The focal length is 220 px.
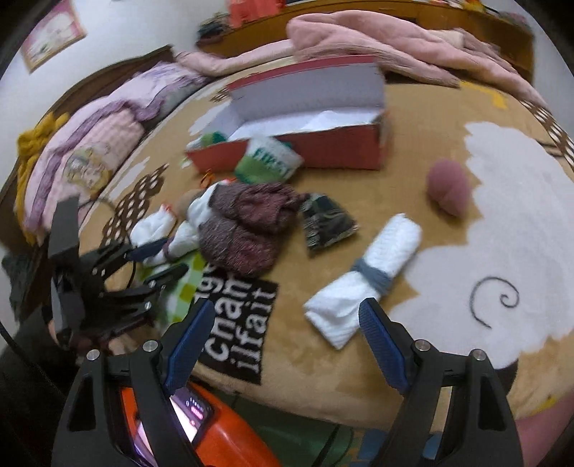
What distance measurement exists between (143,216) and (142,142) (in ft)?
2.249

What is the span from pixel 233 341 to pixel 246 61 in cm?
121.0

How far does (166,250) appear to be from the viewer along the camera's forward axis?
0.232 meters

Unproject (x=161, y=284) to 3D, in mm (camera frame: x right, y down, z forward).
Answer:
(-131, 45, 201)

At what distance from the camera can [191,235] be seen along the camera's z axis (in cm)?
22.0

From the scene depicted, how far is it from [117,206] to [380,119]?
1.940 feet

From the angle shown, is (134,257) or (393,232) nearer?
(393,232)

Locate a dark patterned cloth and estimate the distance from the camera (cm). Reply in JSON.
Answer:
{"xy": [327, 222], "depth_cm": 16.7}

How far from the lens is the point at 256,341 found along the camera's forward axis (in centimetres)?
15.6

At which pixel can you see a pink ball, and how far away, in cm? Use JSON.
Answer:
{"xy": [448, 187], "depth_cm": 13.6}

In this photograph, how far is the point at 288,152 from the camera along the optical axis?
20.8 centimetres

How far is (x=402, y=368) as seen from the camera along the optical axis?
6.3 centimetres

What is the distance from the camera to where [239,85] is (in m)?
0.322

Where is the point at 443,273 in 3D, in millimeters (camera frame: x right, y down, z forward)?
(116, 24, 133)

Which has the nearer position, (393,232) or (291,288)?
(393,232)

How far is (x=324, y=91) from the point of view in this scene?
0.289 meters

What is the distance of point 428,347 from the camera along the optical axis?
6.8 cm

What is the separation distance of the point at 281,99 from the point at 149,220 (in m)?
0.292

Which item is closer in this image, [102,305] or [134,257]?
[102,305]

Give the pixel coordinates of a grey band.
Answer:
(366,273)
